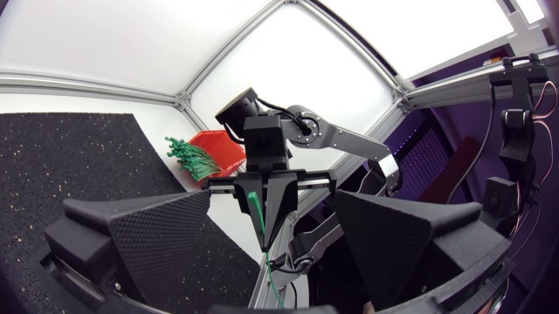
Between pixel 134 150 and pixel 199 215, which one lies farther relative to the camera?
pixel 134 150

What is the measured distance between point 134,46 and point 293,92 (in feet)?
2.071

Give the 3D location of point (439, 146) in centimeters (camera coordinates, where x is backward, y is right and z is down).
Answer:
(-212.4, 246.6, 7.2)

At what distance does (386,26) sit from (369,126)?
424mm

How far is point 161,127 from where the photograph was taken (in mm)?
625

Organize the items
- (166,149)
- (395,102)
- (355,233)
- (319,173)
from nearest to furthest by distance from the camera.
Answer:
1. (355,233)
2. (319,173)
3. (166,149)
4. (395,102)

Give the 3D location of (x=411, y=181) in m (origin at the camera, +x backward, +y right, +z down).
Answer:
(-2.256, 1.991, 0.564)

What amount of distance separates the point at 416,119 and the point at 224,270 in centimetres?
299.1

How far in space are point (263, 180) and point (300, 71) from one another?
679 mm

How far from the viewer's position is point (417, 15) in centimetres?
35.9

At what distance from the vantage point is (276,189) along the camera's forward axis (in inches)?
7.80

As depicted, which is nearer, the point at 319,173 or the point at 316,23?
the point at 319,173

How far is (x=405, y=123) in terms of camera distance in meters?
2.330

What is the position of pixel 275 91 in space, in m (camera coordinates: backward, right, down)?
(-0.821, 0.019, -0.216)

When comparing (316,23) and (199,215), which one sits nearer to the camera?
(199,215)

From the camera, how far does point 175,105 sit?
2.711ft

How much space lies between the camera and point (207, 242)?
40.0cm

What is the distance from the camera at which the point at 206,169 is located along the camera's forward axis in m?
0.535

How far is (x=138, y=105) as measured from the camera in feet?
1.921

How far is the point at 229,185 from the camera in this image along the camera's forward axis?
9.31 inches

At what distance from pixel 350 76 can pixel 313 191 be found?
0.513m

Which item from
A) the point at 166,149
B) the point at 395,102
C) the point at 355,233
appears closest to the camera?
the point at 355,233

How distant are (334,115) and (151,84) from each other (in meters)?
0.753
